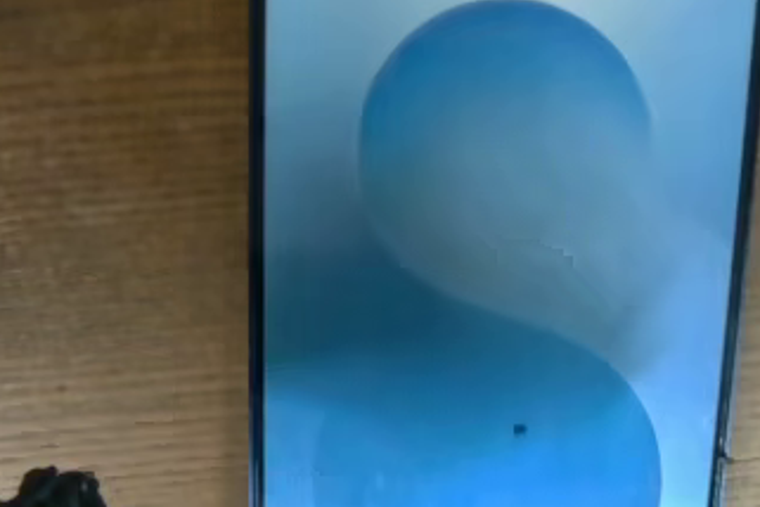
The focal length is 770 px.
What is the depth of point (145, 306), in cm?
12.4
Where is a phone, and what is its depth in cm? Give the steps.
Position in the image: (510, 10)
Endpoints: (252, 239), (744, 239)
Apparent size = 744 - 252 = 492 px
True size: about 7.7 cm
Depth = focal length * true size / apparent size = 770 * 7.7 / 492 = 12.1 cm
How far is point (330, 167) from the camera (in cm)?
11.5
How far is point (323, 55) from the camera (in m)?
0.113
